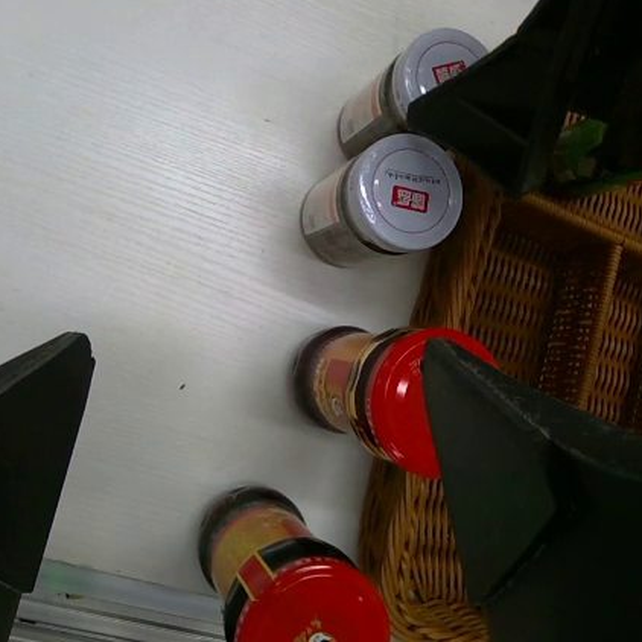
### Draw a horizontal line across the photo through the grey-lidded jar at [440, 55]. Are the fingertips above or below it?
below

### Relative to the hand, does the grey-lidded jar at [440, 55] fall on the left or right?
right

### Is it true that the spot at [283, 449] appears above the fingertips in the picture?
no

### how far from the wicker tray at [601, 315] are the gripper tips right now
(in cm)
31.0 centimeters

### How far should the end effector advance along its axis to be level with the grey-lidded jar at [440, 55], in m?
0.213 meters

